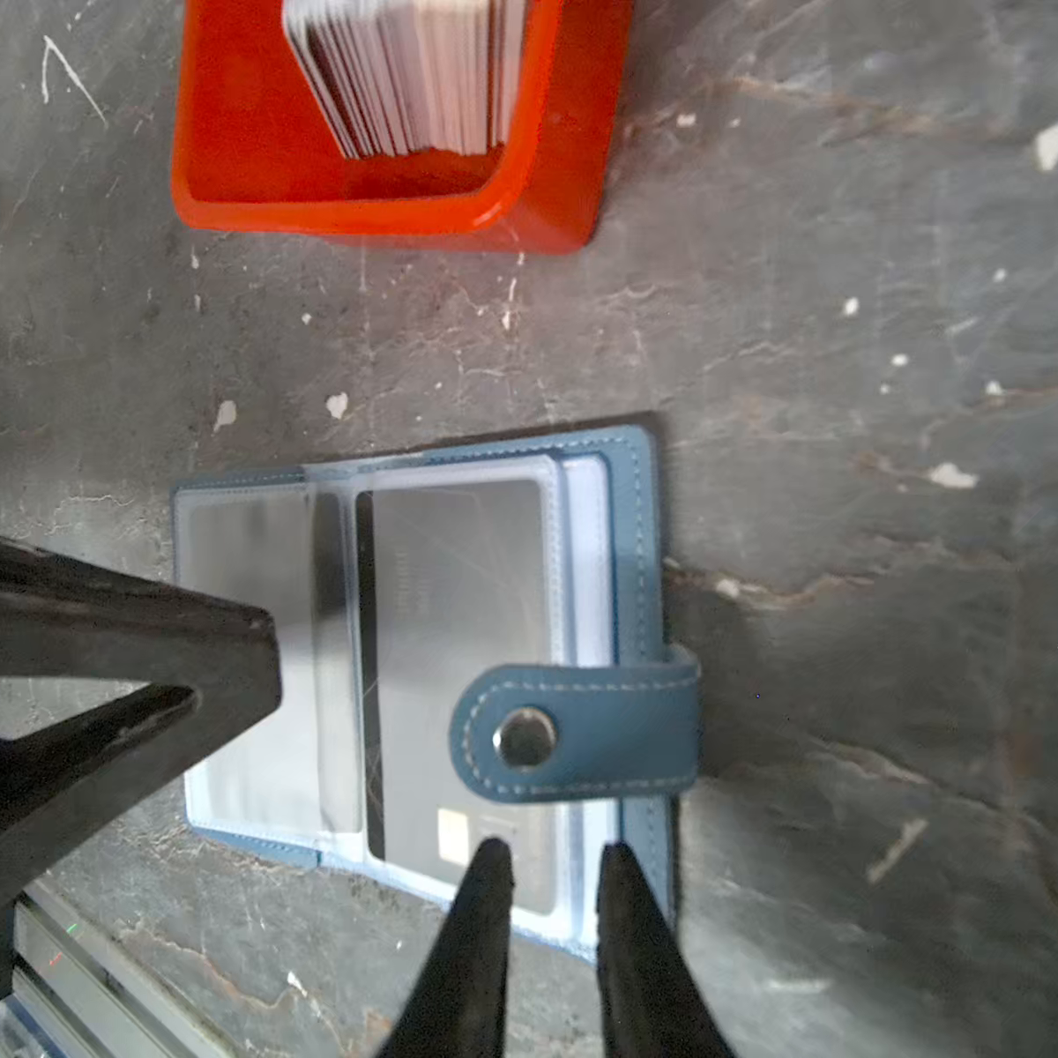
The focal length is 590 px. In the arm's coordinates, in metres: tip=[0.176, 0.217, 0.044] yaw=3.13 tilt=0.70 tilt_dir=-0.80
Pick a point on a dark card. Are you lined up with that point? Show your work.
Dark card: pixel (451, 642)
Where the gripper would land if lowered straight down: (618, 802)
Offset right in the image ≈ -0.041 m
Offset up in the image ≈ 0.027 m
Image right, in the arm's axes = (cos(yaw), sin(yaw)) = (cos(3.13), sin(3.13)) = (-1.000, 0.012)
Image up, in the arm's axes = (-sin(yaw), cos(yaw)) = (-0.012, -1.000)
Move = offset right · image right + offset up · image up = -0.041 · (-1.000, 0.012) + 0.027 · (-0.012, -1.000) = (0.041, -0.027) m
Target = tip + move = (0.176, 0.217) + (0.041, -0.027) = (0.217, 0.190) m
Length of the move = √(0.041² + (-0.027)²) = 0.049 m
Lined up (within 0.02 m)? 0.049 ≥ 0.02, so no
